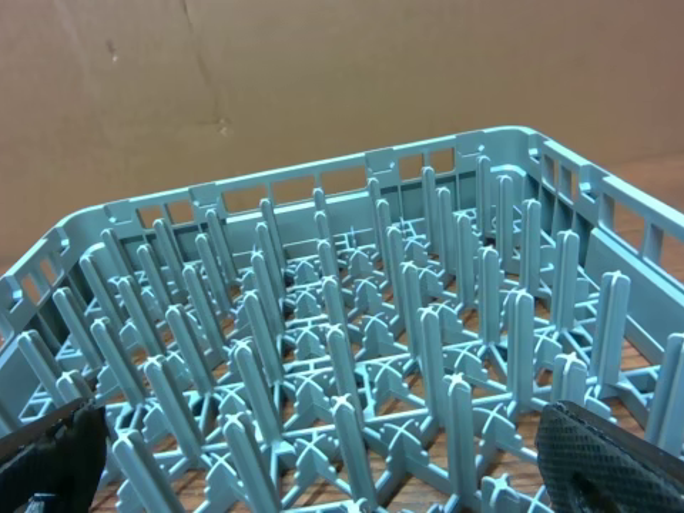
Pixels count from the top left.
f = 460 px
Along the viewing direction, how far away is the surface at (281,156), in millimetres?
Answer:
586 mm
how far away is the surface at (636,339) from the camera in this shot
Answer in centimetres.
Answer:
32.8 cm
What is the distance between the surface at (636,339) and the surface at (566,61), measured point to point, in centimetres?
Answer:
35.8 cm
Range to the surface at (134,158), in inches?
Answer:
22.9 in
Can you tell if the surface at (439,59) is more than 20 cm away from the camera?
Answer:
yes
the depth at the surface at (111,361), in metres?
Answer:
0.314 m
